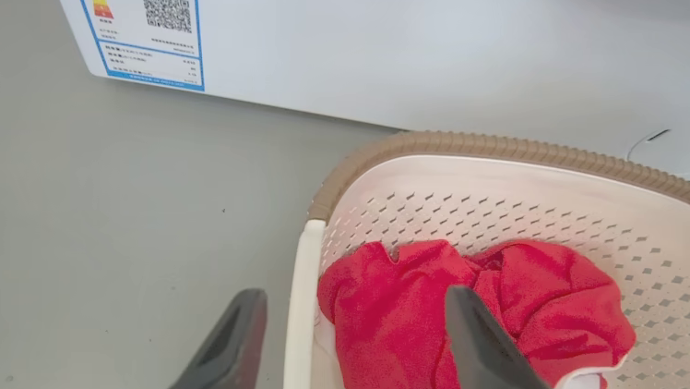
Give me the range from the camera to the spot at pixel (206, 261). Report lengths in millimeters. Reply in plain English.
331 mm.
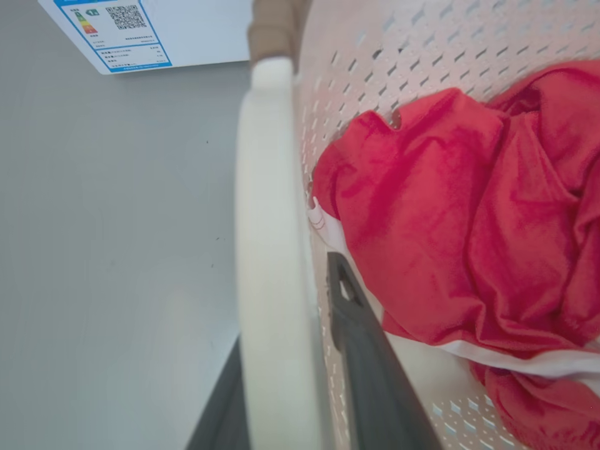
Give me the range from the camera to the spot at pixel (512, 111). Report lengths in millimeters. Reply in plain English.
166 mm.
